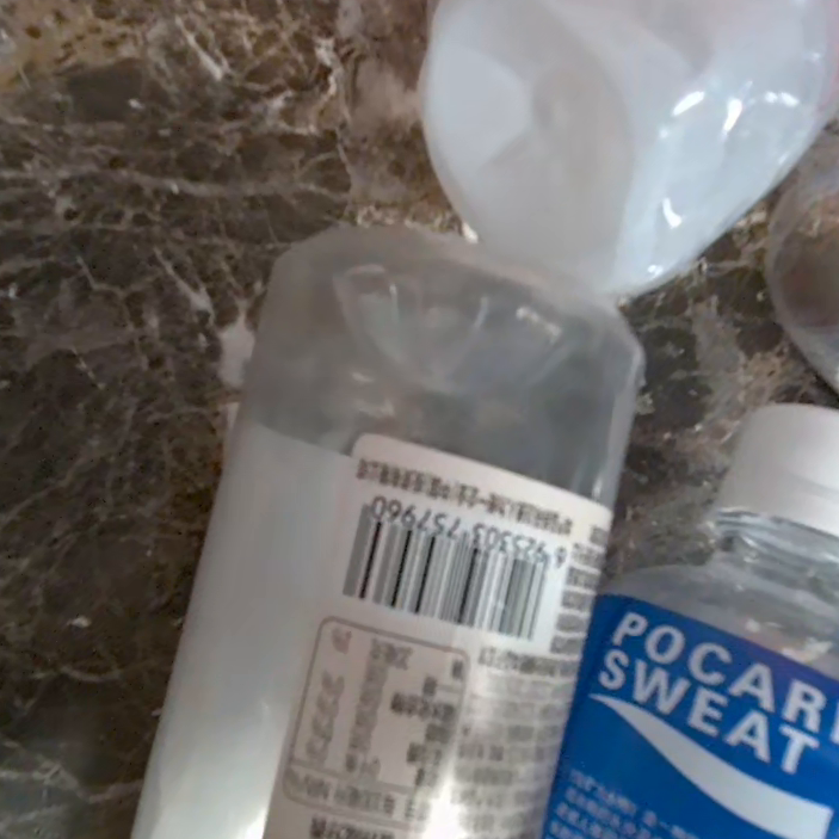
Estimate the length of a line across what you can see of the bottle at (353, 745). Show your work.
Physical size ≈ 5.3 cm
Endpoints: (165, 705), (547, 788)
Size in pixels = √((547 - 165)² + (788 - 705)²) = 391 px
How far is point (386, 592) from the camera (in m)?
0.10
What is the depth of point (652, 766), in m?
0.12
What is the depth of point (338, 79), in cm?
14.7
